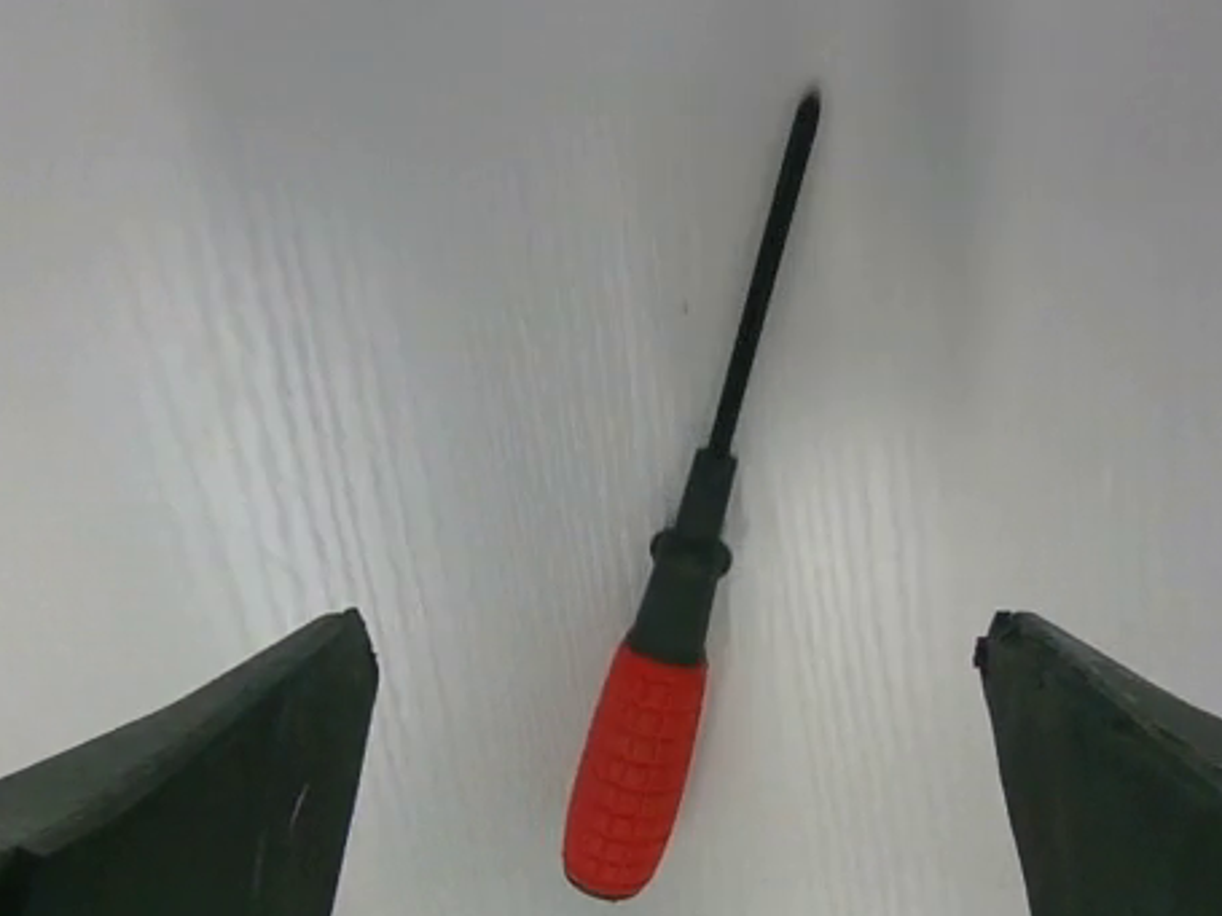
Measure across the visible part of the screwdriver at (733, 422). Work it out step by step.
Real span ≈ 16.7 cm
Opposite edges: (598, 895), (821, 115)
Span in the image = √((821 − 598)² + (895 − 115)²) = 811 px
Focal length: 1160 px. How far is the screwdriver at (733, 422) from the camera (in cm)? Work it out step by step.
Distance = focal length × real span ÷ span in the image = 1160 × 16.7 ÷ 811 = 23.9 cm
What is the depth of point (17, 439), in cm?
24.0
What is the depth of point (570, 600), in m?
0.252
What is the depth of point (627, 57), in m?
0.218
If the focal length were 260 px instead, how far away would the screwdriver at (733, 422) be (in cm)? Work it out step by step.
Distance = focal length × real span ÷ span in the image = 260 × 16.7 ÷ 811 = 5.4 cm
